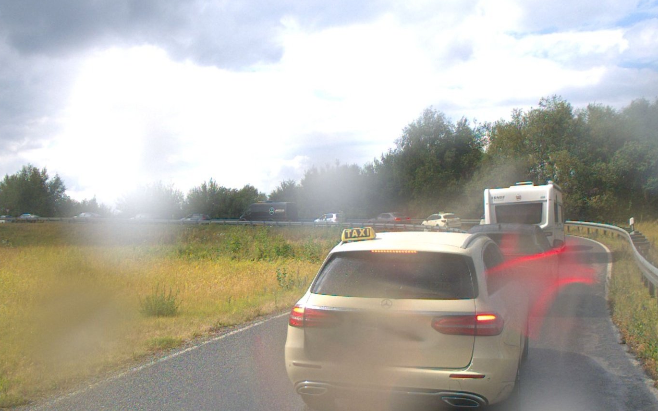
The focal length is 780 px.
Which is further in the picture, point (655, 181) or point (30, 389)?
point (655, 181)

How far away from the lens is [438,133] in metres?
80.1

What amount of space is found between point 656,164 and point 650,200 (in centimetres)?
388

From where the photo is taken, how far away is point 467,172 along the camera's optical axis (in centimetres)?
7945

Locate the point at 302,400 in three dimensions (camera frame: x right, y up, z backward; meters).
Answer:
(-0.20, -1.37, -5.67)

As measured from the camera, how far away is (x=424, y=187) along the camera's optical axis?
75.9 m

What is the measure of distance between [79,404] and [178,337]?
13.0 feet

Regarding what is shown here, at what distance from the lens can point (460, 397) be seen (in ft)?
17.6

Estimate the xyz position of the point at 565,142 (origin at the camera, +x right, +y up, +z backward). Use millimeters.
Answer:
(20954, 5279, -70580)

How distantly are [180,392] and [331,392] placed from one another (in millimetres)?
2153

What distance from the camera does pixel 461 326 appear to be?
5.43 meters

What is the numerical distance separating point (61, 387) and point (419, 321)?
3897 millimetres

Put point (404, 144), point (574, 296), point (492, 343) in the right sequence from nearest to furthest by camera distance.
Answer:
point (492, 343)
point (574, 296)
point (404, 144)

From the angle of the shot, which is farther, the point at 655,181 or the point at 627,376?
the point at 655,181

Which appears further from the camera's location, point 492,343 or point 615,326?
point 615,326

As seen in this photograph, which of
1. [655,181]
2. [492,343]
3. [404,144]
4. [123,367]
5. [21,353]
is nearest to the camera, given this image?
[492,343]

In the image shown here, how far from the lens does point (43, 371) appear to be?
8514 mm

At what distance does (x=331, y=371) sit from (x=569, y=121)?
229ft

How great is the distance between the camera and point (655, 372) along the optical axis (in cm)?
830

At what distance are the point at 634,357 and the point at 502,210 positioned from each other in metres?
17.8

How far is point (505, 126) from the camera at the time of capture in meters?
74.6

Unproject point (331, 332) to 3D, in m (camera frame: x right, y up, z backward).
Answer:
(0.02, -0.90, -5.70)

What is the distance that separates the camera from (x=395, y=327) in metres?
5.62
